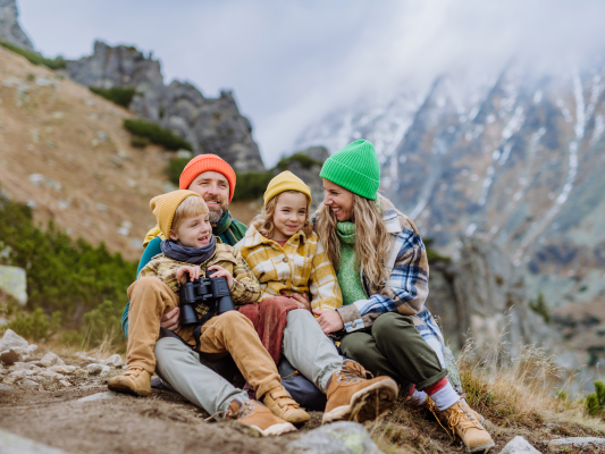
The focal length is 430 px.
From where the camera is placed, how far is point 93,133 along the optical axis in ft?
59.1

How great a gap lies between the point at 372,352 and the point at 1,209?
903 centimetres

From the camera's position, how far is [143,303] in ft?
8.83

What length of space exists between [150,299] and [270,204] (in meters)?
1.28

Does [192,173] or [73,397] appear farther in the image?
[192,173]

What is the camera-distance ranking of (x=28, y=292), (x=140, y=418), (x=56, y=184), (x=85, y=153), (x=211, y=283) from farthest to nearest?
(x=85, y=153), (x=56, y=184), (x=28, y=292), (x=211, y=283), (x=140, y=418)

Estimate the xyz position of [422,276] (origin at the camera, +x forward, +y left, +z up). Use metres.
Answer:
(3.26, -0.91, -0.37)

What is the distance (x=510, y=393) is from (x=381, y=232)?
2.33 m

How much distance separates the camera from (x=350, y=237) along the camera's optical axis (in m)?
3.44

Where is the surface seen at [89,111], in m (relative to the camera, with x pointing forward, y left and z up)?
(19.79, 9.73, 5.26)

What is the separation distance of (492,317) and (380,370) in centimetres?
1617

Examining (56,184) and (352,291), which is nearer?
(352,291)

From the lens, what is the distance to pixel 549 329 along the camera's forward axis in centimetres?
1875

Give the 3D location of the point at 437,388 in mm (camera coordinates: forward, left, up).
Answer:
(2922, -913, -1093)

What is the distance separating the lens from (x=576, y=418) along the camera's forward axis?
14.3 ft

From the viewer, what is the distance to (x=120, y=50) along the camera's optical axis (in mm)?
33058

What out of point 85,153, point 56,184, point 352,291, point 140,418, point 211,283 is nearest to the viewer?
point 140,418

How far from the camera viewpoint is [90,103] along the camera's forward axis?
67.7ft

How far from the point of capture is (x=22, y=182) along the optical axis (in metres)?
12.1

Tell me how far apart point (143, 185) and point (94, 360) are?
12.4 meters

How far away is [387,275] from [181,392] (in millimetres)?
1658

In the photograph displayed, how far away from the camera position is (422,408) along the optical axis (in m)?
3.28

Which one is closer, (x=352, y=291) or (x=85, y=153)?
(x=352, y=291)
